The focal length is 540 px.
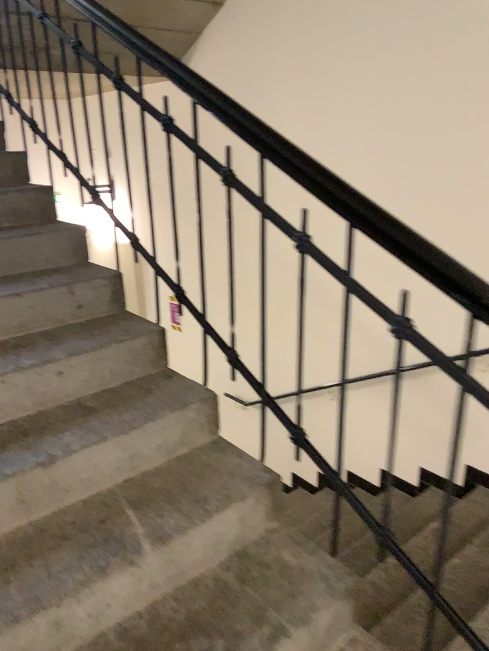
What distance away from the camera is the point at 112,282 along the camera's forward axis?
212cm

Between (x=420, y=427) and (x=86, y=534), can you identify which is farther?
(x=420, y=427)

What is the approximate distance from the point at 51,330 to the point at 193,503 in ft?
2.85

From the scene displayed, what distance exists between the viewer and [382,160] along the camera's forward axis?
10.7ft

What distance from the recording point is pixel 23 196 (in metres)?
2.41

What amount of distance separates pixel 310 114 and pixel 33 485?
9.90ft

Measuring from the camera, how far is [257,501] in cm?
153

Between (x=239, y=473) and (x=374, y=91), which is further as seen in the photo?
(x=374, y=91)

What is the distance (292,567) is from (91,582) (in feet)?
1.67

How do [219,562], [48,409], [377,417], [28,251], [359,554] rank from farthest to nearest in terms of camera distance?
[377,417], [359,554], [28,251], [48,409], [219,562]

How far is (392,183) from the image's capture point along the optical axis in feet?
10.6

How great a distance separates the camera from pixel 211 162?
1424mm

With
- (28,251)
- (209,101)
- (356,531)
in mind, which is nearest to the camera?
(209,101)

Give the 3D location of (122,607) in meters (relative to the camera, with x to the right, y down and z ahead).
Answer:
(-0.29, 0.69, 1.28)

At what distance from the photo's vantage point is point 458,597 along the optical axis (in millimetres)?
2270

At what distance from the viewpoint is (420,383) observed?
3.42 m

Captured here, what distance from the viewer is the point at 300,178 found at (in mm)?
1279

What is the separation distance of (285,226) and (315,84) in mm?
2511

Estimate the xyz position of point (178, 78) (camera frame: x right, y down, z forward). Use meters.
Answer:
(-0.19, -0.71, 1.60)

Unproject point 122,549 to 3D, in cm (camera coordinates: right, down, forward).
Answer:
(-29, 56, 130)

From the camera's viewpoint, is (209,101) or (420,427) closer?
(209,101)

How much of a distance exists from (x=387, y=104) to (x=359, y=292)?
232 cm

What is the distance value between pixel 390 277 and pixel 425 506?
144cm
